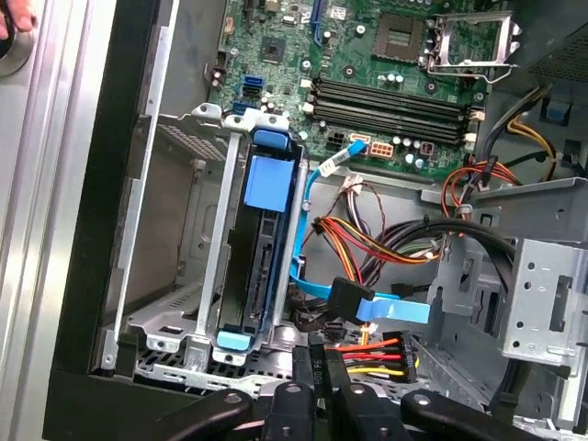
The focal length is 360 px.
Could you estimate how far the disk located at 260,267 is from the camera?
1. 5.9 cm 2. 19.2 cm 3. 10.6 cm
2
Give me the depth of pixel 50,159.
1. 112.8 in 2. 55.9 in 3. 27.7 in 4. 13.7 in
4
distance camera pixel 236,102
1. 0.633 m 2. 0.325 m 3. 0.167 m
2
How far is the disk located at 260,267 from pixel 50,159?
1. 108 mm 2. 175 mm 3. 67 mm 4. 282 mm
4
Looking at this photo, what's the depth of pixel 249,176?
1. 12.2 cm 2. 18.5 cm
2
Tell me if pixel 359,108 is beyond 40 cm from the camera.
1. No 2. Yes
1
